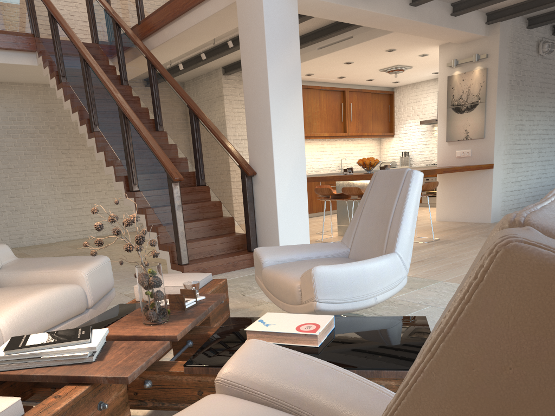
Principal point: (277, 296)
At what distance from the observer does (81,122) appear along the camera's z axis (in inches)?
249

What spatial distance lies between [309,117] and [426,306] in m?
7.67

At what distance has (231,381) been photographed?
135cm

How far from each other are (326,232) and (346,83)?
457 centimetres

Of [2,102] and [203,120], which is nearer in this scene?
[203,120]

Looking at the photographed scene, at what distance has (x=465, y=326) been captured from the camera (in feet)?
1.19

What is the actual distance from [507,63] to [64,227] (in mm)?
8203

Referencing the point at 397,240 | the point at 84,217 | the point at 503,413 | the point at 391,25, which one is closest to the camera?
the point at 503,413

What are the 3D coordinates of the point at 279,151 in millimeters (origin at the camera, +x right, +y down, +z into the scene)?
(26, -1512, 4954)

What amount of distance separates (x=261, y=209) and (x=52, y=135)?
5753mm

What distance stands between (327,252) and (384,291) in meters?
0.74

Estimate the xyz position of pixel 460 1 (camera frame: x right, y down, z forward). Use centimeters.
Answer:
(241, -387, 621)

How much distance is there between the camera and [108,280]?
3.47 metres

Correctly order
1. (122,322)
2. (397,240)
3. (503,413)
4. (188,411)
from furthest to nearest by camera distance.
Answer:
1. (397,240)
2. (122,322)
3. (188,411)
4. (503,413)

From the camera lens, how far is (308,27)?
6925mm

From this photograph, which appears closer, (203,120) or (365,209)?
(365,209)

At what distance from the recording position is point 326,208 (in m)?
10.5

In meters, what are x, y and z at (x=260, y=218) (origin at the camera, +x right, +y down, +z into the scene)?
(-0.19, -0.88, 5.32)

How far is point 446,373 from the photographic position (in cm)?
37

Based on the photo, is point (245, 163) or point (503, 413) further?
point (245, 163)

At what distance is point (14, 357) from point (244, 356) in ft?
3.15

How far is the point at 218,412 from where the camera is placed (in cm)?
125

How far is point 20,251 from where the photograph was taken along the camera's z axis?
8.23m
